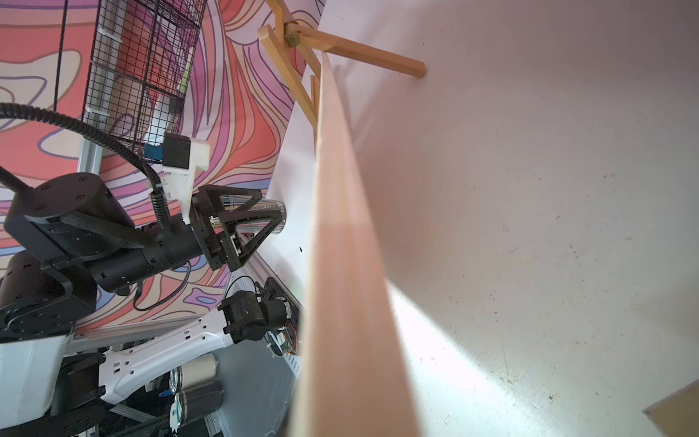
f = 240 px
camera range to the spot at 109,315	631 millimetres
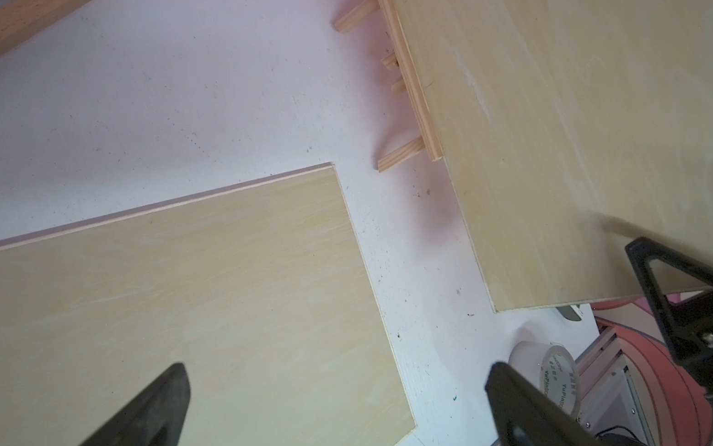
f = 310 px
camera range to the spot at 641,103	258 millimetres
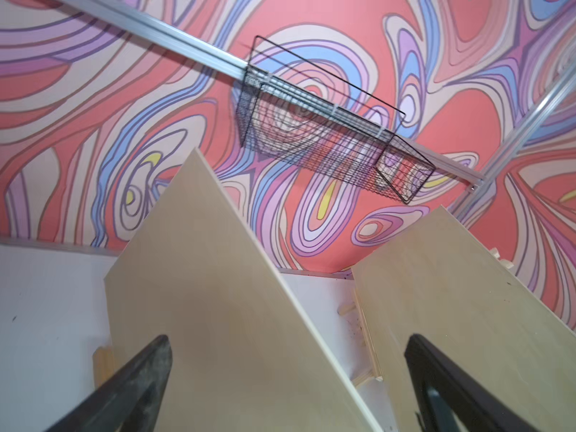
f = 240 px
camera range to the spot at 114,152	480 millimetres
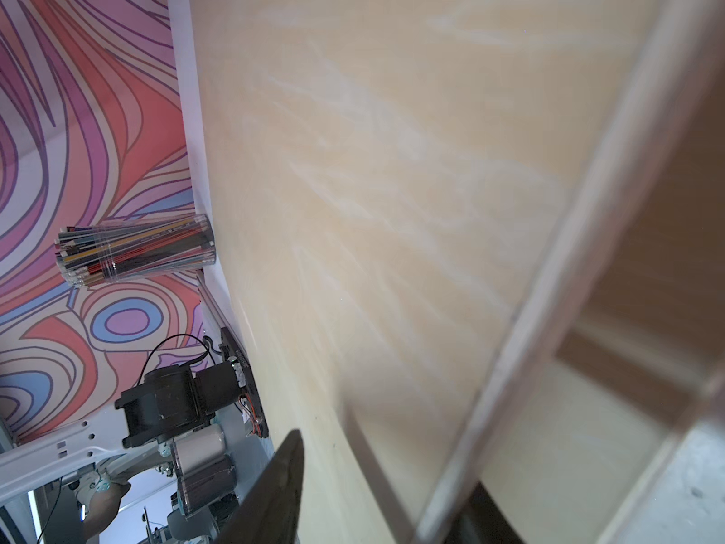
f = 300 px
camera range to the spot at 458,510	66 millimetres
